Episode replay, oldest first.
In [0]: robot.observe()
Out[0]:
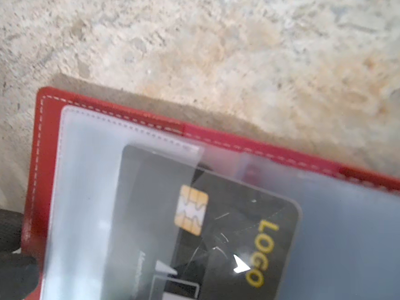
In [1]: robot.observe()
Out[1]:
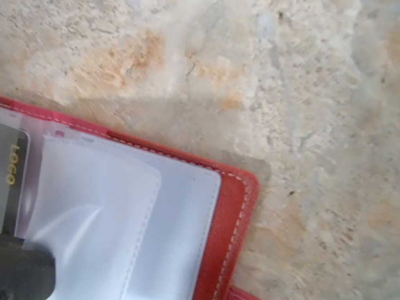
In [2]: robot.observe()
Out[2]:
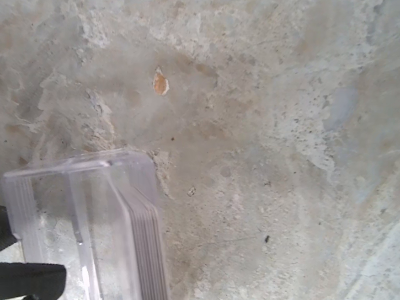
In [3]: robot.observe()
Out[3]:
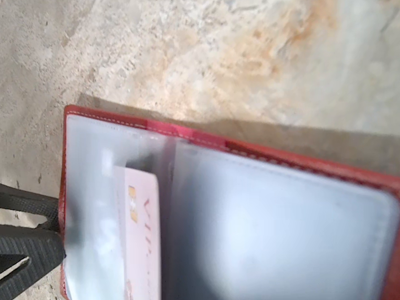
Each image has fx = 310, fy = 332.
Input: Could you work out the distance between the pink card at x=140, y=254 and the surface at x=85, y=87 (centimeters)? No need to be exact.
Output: approx 9 centimeters
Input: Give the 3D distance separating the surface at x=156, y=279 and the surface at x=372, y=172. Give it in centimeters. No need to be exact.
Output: About 6 centimeters, straight-line.
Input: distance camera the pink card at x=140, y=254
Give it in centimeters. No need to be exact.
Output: 11 centimeters.
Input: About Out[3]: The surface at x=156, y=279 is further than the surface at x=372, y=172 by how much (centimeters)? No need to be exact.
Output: by 2 centimeters
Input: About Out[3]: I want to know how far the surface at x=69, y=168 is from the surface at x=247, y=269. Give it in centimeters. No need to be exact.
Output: Straight line: 11 centimeters.
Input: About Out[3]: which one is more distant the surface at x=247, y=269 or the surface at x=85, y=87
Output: The farther one is the surface at x=85, y=87.
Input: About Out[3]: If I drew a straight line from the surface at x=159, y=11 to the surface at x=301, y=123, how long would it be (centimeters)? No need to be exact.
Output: Close to 7 centimeters.
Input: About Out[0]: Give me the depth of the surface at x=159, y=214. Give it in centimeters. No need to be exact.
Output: That's 9 centimeters.
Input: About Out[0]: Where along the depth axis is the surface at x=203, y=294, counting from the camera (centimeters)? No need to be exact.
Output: Maybe 8 centimeters.
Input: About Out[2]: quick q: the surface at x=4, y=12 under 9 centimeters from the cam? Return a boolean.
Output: False
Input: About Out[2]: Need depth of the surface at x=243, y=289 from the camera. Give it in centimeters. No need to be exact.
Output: Estimated at 17 centimeters.
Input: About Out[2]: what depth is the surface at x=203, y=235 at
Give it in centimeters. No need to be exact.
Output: Its depth is about 16 centimeters.
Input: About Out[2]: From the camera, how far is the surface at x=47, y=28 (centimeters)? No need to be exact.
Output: About 16 centimeters from the camera.
